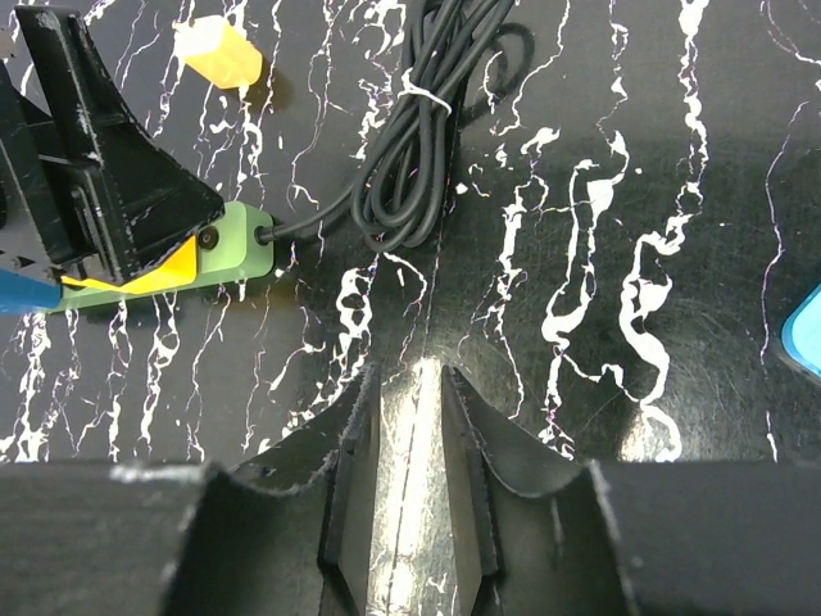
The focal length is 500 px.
<question>Which edge of the yellow socket cube @ (209, 44), left or right as the camera sees it, should a person grab to hold it at the end nearest the gripper?</question>
<answer>right</answer>
<question>If the image is split into two equal columns numbered 0 and 1 from the left, which holds the yellow socket cube @ (209, 44), column 1 or column 0?</question>
<answer>column 0</answer>
